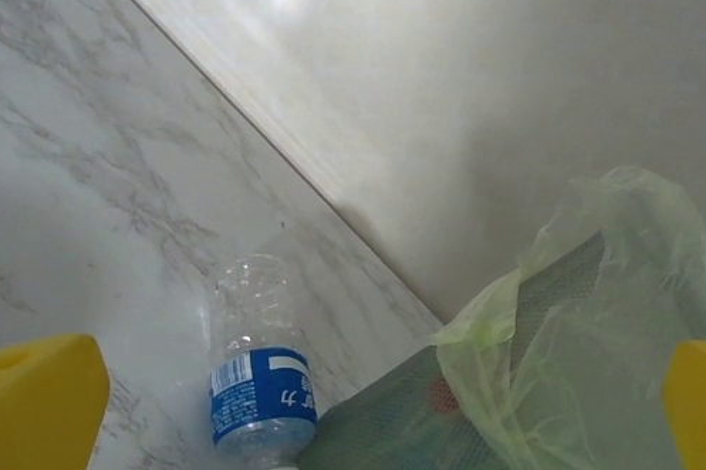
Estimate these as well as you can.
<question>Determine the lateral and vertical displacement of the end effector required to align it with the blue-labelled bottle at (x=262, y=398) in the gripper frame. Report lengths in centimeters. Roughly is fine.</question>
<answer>You'd move 7 cm left and 19 cm down.</answer>
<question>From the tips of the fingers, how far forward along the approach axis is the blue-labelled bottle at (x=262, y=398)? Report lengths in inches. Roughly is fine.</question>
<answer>Looks like 6 in.</answer>
